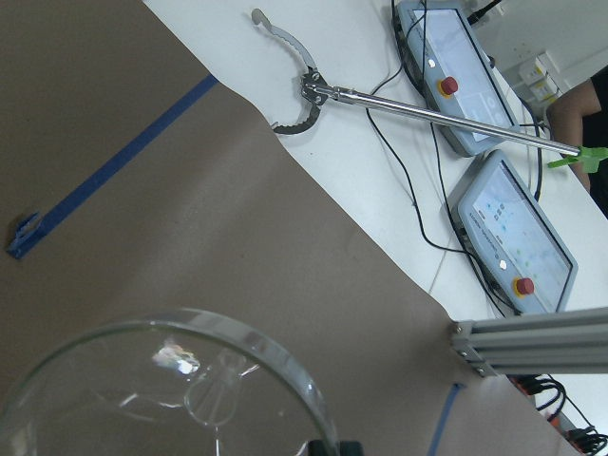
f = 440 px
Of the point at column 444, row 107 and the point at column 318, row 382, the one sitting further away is the point at column 444, row 107.
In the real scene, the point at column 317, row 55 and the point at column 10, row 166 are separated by 44.9 cm, point to point.
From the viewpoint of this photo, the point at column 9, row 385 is 25.6 cm away.
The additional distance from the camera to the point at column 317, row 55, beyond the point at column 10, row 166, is 34.0 cm.
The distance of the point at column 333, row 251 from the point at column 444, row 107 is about 42.2 cm.
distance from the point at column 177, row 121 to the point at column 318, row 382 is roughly 25.0 cm
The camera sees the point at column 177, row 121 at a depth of 36.3 cm.
